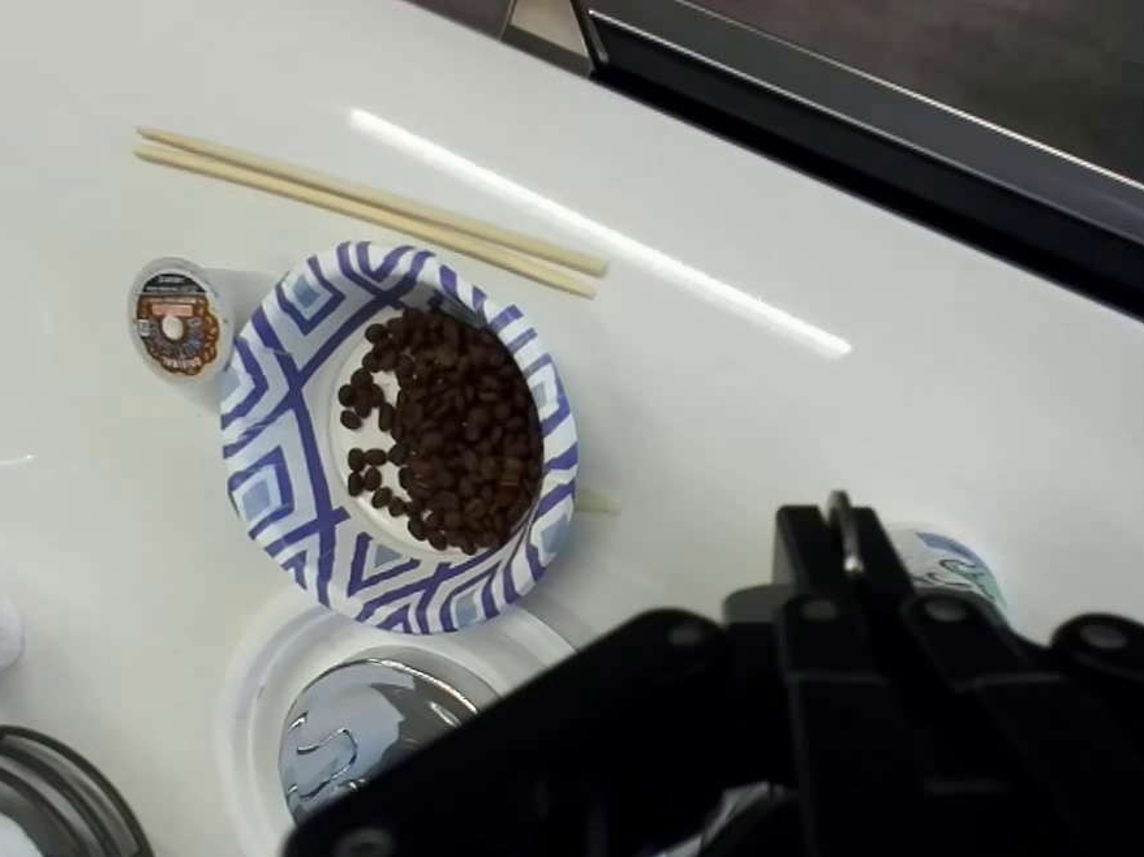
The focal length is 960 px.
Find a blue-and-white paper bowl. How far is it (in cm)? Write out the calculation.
Location: (408, 588)
Opposite edges: (236, 339), (561, 544)
Size in the image = √((561 − 236)² + (544 − 339)²) = 384 px
Physical size ≈ 14.9 cm
Depth = focal length × physical size / size in the image = 960 × 14.9 / 384 = 37.2 cm
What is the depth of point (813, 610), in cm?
12.7
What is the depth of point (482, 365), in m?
0.37
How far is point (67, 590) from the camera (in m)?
0.50
